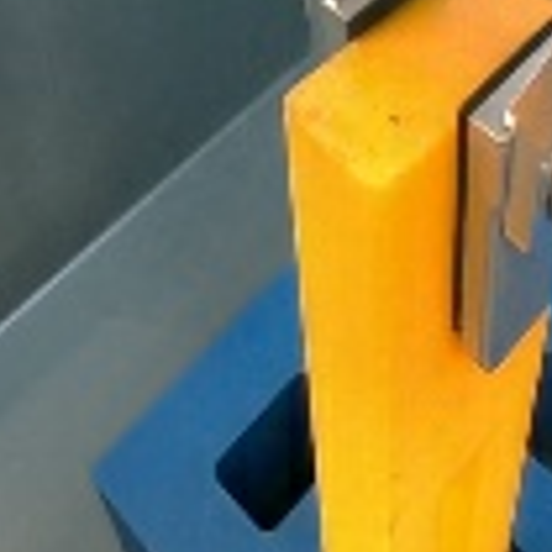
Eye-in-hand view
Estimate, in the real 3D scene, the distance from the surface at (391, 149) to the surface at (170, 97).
30.8 cm
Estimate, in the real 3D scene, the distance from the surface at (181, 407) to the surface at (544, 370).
12.6 cm
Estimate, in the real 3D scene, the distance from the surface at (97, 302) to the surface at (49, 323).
2.1 cm
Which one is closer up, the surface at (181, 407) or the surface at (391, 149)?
the surface at (391, 149)
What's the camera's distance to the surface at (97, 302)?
38.3 cm
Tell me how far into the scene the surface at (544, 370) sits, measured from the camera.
28.1 cm
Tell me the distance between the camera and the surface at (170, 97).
41.1 cm
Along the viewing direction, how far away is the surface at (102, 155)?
39.7 cm
